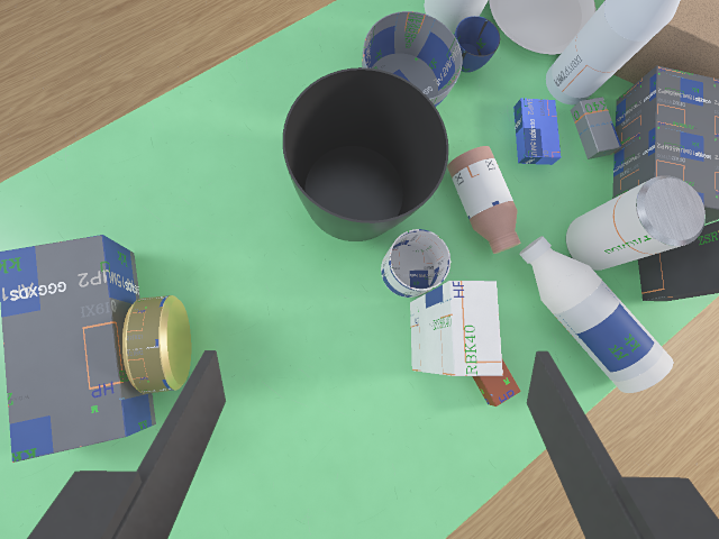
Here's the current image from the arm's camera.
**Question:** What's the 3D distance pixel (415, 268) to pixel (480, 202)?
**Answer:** 3.8 in

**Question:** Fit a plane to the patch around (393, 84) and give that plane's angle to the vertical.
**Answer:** 4 deg

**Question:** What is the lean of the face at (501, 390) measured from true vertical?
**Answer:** 90 deg

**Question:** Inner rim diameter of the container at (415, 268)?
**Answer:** 2.3 in

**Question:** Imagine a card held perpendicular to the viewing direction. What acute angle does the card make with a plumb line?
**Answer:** 77 deg

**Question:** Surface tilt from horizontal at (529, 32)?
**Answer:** 0 deg

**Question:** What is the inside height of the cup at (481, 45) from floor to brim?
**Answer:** 1.4 in

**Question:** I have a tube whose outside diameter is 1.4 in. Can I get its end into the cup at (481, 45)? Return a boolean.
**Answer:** true

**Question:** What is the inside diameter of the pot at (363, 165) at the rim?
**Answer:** 5.5 in

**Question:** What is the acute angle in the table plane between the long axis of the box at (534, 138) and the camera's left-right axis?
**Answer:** 90 deg

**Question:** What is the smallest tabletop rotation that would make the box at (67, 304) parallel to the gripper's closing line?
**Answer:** 78 deg

